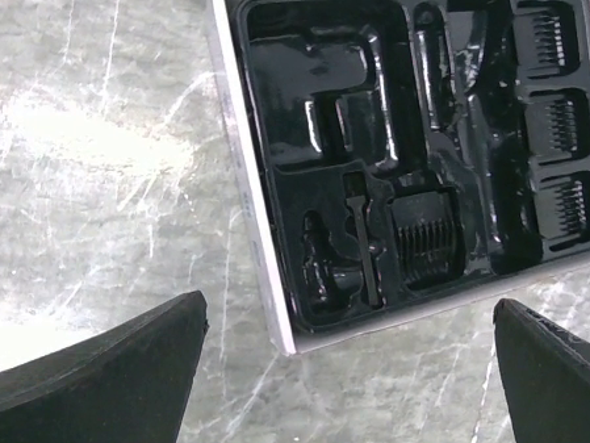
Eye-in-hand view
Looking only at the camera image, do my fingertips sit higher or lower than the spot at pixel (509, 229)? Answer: lower
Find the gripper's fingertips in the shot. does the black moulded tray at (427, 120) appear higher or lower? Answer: higher
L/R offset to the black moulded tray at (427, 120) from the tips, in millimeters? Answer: 41 to the right
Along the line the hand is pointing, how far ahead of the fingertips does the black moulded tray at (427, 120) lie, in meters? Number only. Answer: 0.191
